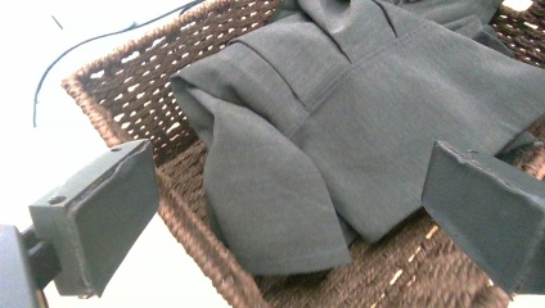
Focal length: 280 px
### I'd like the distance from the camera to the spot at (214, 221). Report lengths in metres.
0.198 m

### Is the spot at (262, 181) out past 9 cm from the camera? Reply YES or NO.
YES

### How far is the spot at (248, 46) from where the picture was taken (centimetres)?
22.2 cm

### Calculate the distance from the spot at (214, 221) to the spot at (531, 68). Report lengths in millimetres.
270 mm

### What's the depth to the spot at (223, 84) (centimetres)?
21.3 cm

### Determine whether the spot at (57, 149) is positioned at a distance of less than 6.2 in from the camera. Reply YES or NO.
NO

